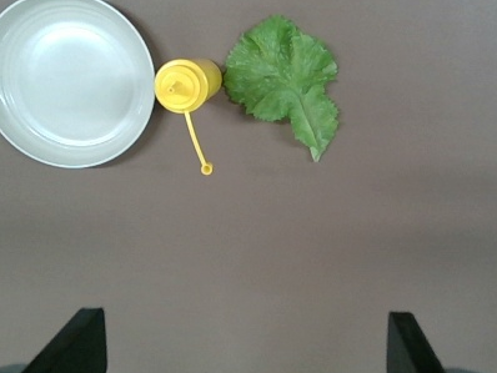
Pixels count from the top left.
<question>Side of the leaf at (281, 69) with respect to the end effector: left or right?
(a) left (b) right</question>
<answer>(b)</answer>
<question>side-to-side offset of the yellow squeeze bottle at (186, 82) from fingertips
(a) 69 mm to the right (b) 69 mm to the left</question>
<answer>(b)</answer>
<question>How far is it, along the gripper's heading, from the fingertips to the leaf at (281, 69)?
(a) 403 mm (b) 236 mm (c) 690 mm</question>
<answer>(a)</answer>
